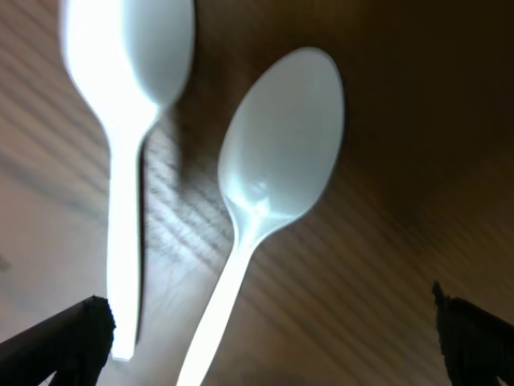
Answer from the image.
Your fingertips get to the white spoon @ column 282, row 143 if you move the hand 4 mm to the right, 36 mm up and 41 mm forward.
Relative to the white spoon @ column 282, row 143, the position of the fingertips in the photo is lower.
